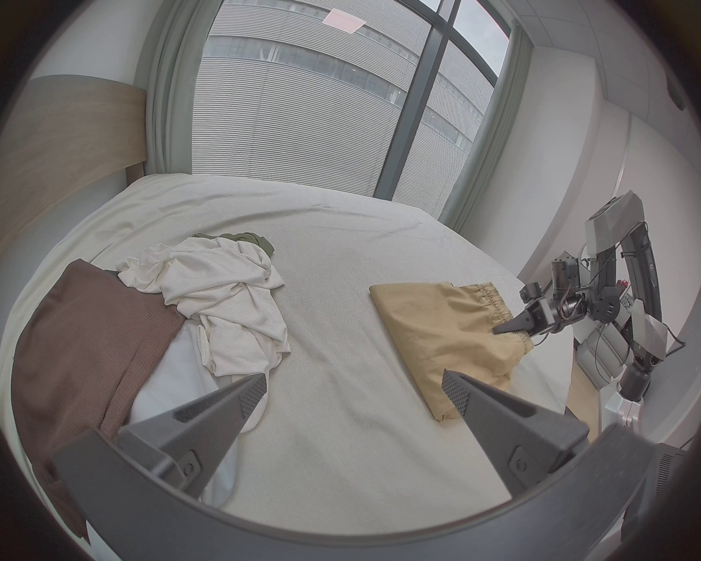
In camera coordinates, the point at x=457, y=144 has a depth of 52.0in.
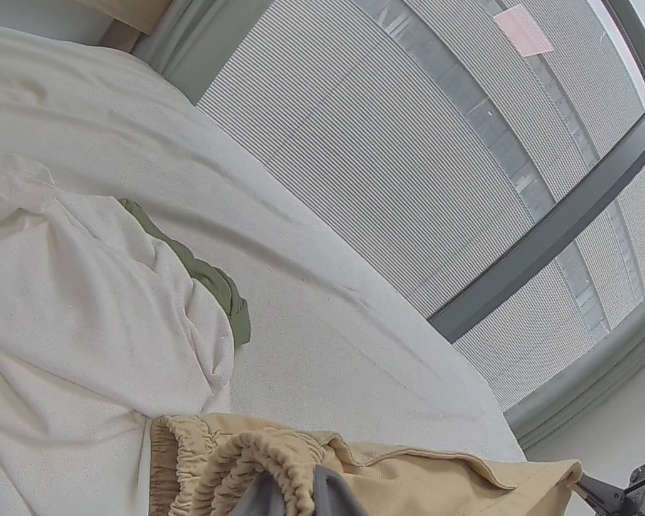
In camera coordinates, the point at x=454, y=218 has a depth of 50.5in.
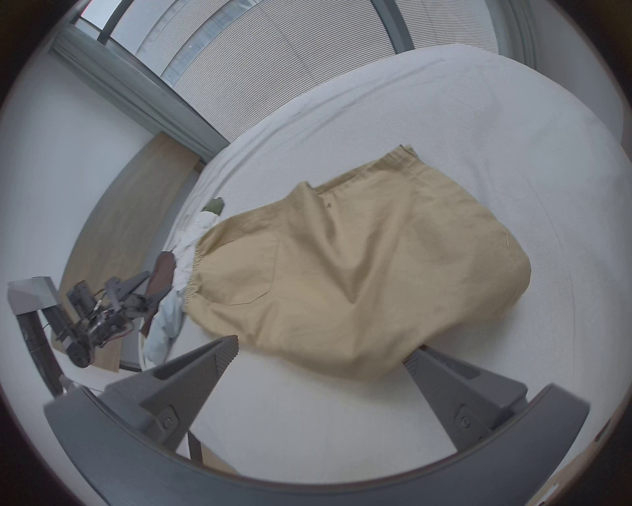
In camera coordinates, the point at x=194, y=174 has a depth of 42.6in.
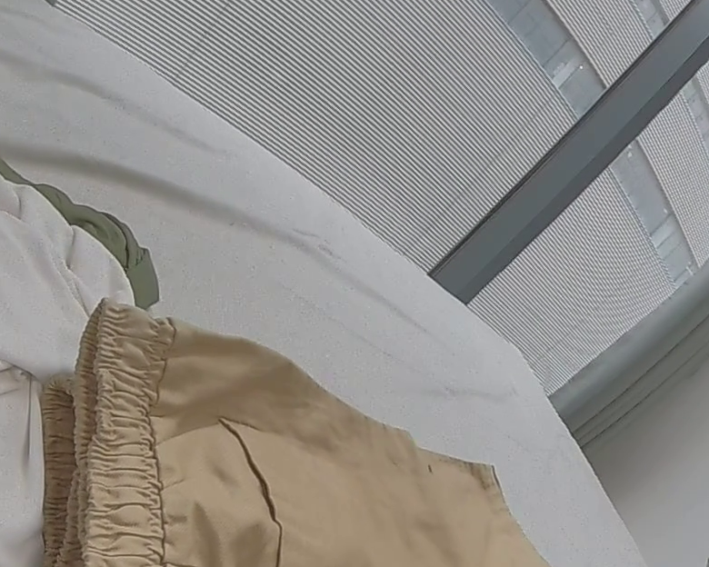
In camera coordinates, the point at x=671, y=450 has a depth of 65.6in.
